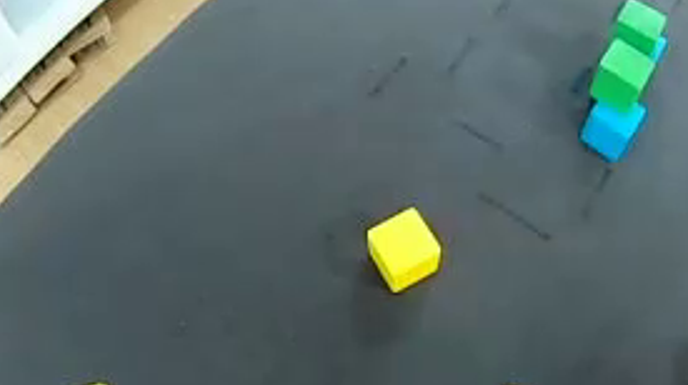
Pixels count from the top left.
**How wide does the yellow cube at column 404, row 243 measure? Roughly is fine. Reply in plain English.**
The width of the yellow cube at column 404, row 243 is 0.04 meters.

